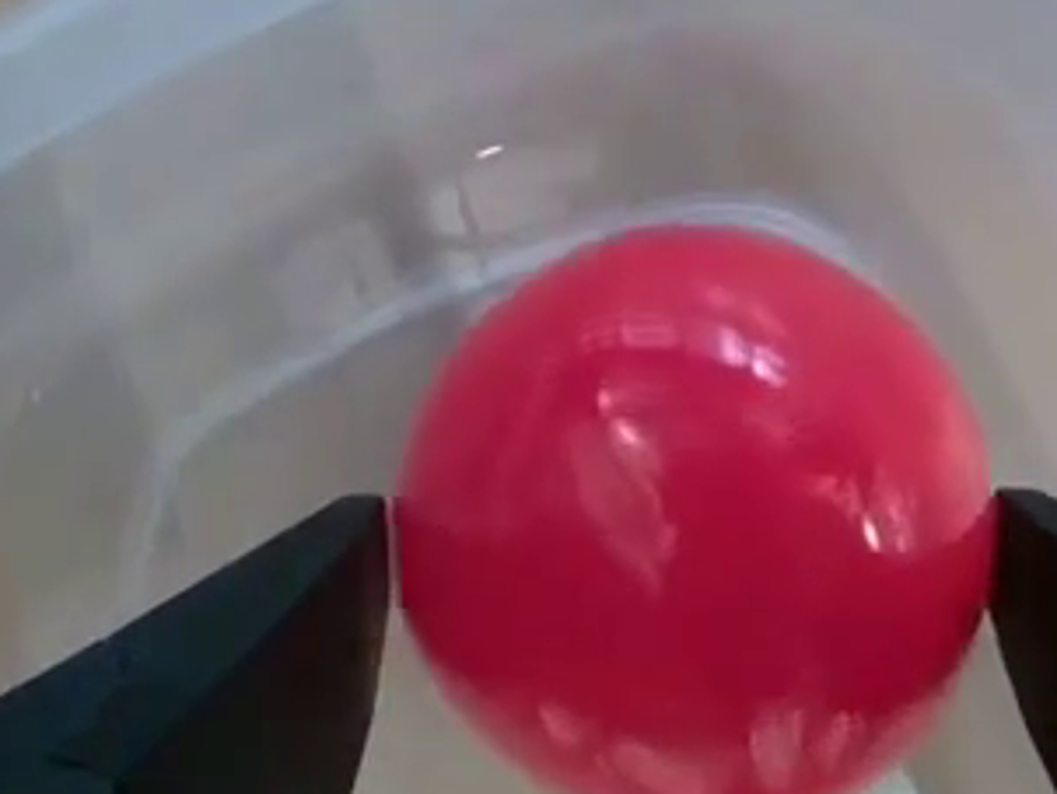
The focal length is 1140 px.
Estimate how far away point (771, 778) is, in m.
0.09
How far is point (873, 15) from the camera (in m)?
0.13
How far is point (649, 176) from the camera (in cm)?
13.2
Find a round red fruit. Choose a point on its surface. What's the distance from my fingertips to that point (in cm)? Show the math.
Where the fingertips would meet: at (698, 545), depth ~ 10.9 cm
Round red fruit: at (698, 536), depth ~ 8.8 cm
Forward = object depth - fingertip depth = 8.8 - 10.9 = -2.1 cm
Right of the fingertips ~ -0.2 cm
Down from the fingertips ~ -0.4 cm
Total distance = sqrt(forward**2 + right**2 + down**2) = sqrt((-2.1)**2 + (-0.2)**2 + (-0.4)**2) = 2.1 cm
